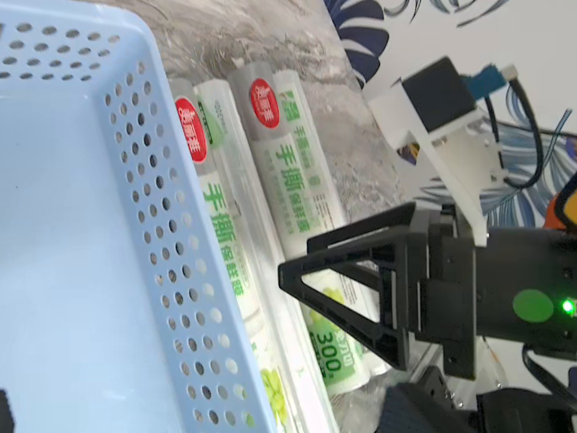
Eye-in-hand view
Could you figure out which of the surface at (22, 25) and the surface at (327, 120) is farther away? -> The surface at (327, 120)
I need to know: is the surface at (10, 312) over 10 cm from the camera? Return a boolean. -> True
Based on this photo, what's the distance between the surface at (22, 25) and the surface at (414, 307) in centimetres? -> Approx. 25.2 cm
